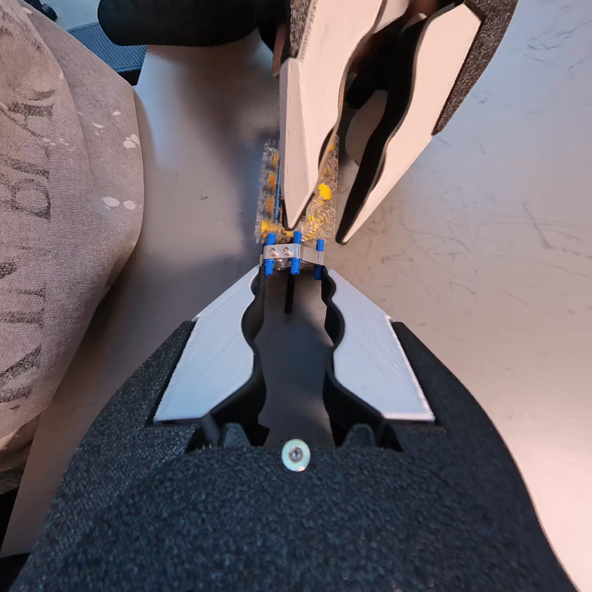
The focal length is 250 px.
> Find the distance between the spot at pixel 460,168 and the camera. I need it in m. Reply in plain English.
Close to 0.160 m.
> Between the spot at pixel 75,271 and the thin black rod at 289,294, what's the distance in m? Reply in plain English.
About 0.128 m, straight-line.
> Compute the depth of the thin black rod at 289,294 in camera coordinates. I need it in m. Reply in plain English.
The depth is 0.153 m.
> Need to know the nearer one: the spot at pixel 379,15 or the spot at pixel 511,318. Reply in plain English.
The spot at pixel 379,15 is closest.
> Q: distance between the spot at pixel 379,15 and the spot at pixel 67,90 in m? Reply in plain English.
0.184 m or so.
